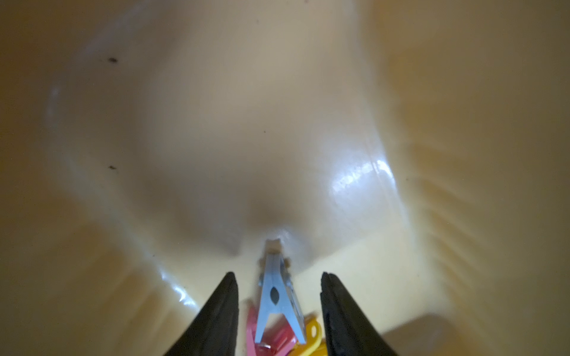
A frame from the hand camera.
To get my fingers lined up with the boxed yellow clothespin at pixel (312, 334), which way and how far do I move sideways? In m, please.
0.017 m to the right
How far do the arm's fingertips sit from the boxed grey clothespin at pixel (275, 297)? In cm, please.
about 1.5 cm
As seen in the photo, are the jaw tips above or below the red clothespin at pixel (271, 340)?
above
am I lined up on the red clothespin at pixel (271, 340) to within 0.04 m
no
